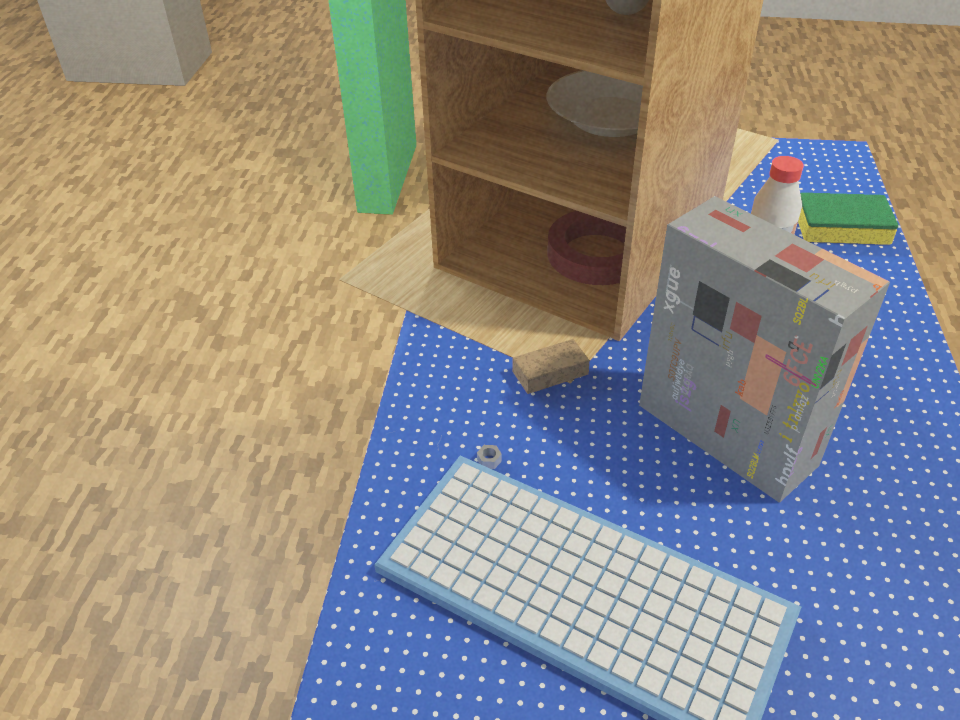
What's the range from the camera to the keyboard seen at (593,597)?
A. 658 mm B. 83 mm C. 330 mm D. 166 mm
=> A. 658 mm
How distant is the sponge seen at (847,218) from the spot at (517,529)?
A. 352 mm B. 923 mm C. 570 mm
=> C. 570 mm
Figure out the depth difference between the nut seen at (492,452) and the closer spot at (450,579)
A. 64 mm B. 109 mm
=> B. 109 mm
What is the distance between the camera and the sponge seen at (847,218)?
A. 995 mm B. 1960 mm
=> A. 995 mm
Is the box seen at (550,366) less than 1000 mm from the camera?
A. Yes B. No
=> A. Yes
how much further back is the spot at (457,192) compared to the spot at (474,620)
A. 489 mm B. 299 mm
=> B. 299 mm
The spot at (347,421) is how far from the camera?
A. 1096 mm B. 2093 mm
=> B. 2093 mm
